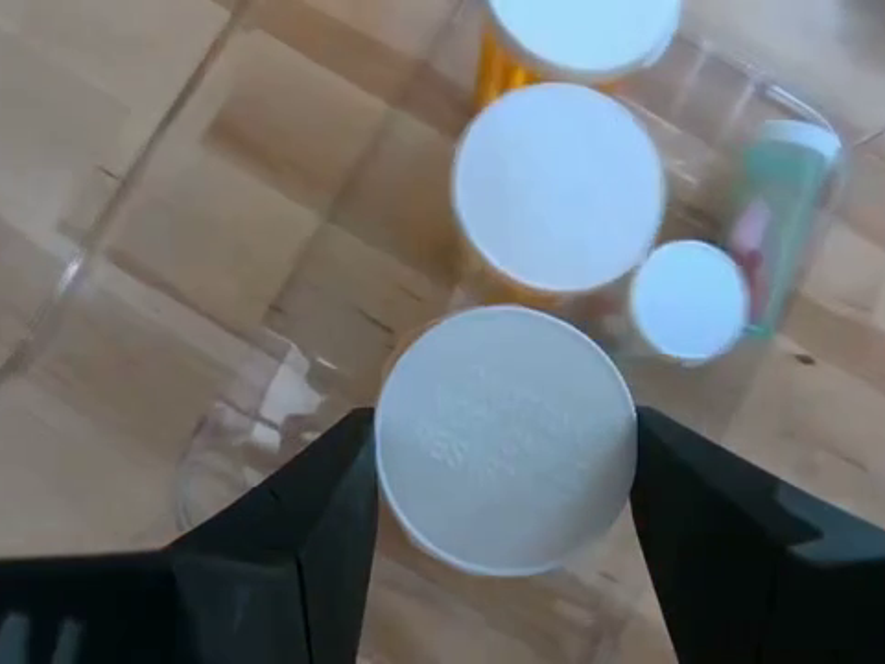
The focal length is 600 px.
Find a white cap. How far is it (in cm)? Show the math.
Position in the image: (557, 166)
Endpoints: (452, 188), (662, 188)
Span in pixels = 662 − 452 = 210 px
Physical span ≈ 4.3 cm
Distance = focal length × physical span / span in pixels = 600 × 4.3 / 210 = 12.3 cm
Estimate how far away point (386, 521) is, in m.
0.18
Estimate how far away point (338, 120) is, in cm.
19.3
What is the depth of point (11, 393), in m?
0.18
